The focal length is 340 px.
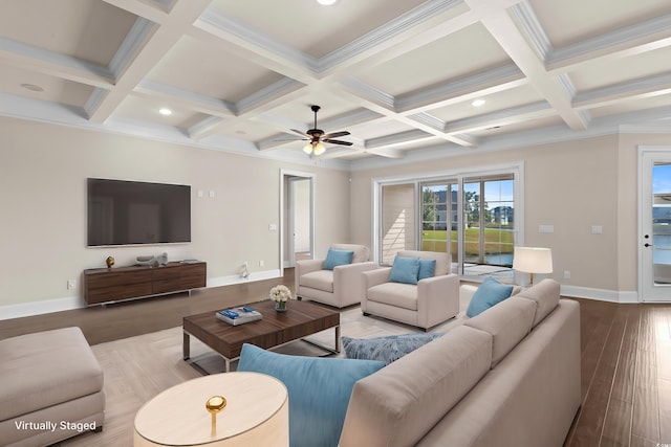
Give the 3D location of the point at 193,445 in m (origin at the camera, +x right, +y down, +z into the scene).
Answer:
(-0.24, 0.37, 0.56)

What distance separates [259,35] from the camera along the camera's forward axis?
2742 millimetres

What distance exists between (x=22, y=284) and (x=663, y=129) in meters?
8.84

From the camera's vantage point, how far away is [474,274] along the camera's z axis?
6426 mm

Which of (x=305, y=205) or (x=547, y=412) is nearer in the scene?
(x=547, y=412)

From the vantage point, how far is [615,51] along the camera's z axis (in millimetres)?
2746

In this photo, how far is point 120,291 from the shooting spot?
4.64 m

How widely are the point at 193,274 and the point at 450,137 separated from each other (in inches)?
187

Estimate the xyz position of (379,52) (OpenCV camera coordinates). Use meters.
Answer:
(0.36, -1.42, 2.79)

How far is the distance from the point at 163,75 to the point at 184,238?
283cm

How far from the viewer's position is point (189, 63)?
328cm

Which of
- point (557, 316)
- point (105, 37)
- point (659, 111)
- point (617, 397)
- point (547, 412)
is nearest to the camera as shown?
point (547, 412)

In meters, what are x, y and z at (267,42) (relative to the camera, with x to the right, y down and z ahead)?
(-0.57, -1.52, 2.81)

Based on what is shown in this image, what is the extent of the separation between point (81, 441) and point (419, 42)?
3442 millimetres

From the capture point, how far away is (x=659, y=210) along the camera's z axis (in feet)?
16.0

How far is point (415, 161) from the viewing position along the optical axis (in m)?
7.25

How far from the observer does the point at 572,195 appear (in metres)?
5.26

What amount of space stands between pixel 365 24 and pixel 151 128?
407cm

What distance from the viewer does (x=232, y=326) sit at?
2.71m

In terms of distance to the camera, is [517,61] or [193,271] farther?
[193,271]

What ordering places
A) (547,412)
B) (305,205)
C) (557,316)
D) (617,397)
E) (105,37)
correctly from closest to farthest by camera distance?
(547,412)
(557,316)
(617,397)
(105,37)
(305,205)

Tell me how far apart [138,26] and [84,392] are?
2.63m

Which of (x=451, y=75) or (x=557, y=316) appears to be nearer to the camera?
(x=557, y=316)
